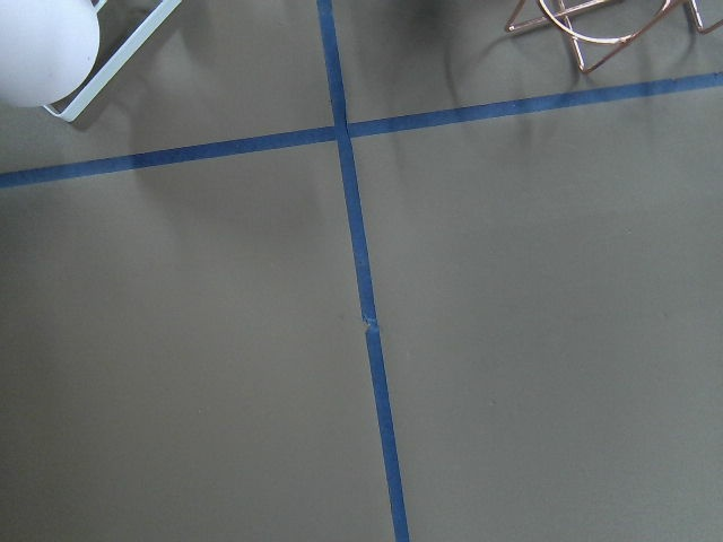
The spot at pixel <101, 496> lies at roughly 37cm from the camera.
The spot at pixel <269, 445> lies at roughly 37cm from the camera.
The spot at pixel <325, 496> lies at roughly 37cm from the camera.
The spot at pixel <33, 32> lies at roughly 24cm from the camera.
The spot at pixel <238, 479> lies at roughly 37cm from the camera.
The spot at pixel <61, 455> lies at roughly 37cm from the camera.
